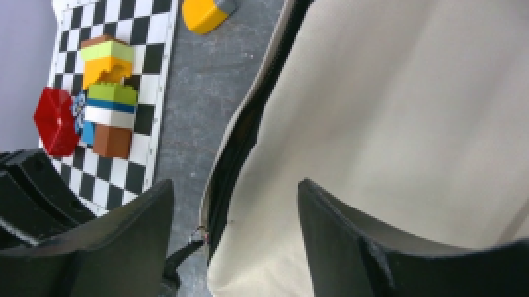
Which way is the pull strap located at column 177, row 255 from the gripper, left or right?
left

